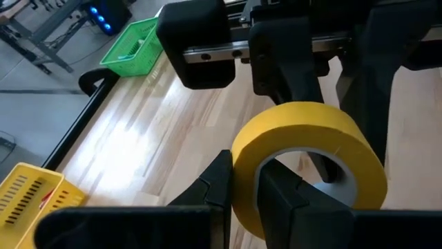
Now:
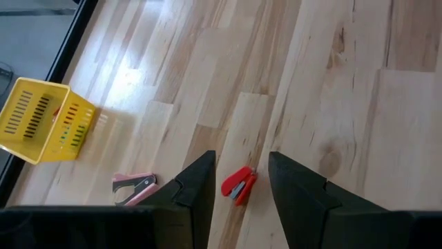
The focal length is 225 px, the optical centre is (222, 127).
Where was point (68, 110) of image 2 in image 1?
[56, 199]
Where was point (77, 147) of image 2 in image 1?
hidden
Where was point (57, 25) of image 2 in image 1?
[72, 101]
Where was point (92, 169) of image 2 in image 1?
out of view
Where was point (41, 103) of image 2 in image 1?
[33, 187]
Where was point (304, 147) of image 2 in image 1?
out of view
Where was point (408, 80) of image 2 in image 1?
hidden
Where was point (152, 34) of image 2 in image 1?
[148, 127]
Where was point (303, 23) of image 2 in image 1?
hidden
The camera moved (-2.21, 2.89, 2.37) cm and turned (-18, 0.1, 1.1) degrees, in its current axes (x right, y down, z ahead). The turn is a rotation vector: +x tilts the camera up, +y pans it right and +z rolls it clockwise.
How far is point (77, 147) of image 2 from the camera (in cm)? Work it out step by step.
In image 1: hidden, so can't triangulate
Estimated depth ≈ 34.3 cm
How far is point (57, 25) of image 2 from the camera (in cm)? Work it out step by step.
In image 1: (72, 101)
Lens distortion: small
Corrected for the turn = (72, 101) rotated by (18, -0.1, -1.1) degrees = (57, 27)
Disparity in y = 27 − 25 = 2 px, too small to triangulate
Estimated depth ≈ 227.1 cm
